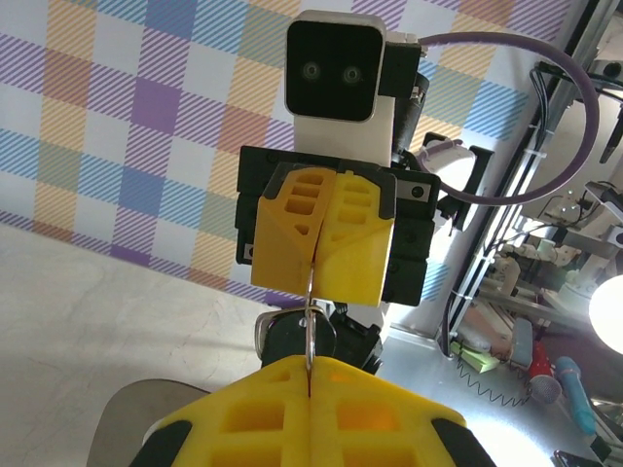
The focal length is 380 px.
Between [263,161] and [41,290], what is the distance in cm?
57.4

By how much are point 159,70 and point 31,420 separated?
59.5 centimetres

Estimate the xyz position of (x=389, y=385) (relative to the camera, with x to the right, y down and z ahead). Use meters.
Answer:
(0.017, 0.030, 0.075)

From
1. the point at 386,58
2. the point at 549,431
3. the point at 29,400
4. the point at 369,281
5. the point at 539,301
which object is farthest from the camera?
the point at 539,301

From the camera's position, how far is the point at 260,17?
26.52 inches

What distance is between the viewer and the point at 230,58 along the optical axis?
2.294ft

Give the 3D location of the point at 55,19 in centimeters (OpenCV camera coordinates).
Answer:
(-45.9, -39.5, 69.5)

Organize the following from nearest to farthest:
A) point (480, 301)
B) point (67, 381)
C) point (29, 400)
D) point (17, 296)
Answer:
point (29, 400)
point (67, 381)
point (17, 296)
point (480, 301)

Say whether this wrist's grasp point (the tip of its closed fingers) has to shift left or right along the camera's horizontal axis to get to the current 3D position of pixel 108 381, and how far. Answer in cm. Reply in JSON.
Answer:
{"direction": "left", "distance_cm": 24.6}

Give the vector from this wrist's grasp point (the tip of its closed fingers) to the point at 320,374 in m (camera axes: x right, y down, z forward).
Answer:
(0.002, -0.006, -0.013)

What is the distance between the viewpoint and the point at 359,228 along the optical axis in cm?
12.9

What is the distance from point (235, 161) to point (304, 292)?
67.5 centimetres

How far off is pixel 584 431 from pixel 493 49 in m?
0.688

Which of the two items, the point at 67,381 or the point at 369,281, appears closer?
the point at 369,281

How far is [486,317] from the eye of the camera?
1.012m

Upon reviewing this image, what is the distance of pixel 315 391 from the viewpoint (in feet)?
0.240

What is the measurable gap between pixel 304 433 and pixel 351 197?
0.100 meters

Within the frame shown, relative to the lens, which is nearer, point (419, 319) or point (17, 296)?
point (17, 296)

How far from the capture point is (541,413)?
682mm

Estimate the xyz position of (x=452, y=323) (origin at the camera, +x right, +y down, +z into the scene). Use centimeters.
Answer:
(30.9, 18.8, 80.6)

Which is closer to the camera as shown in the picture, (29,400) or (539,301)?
(29,400)

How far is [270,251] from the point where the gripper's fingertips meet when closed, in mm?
51

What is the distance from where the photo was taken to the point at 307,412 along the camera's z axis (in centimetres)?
6.7

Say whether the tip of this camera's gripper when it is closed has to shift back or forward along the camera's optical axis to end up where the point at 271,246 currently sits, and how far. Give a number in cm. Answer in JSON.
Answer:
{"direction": "forward", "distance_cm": 3.8}

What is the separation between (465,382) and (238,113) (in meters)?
0.659

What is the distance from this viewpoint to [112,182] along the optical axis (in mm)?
785

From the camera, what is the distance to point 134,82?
2.369ft
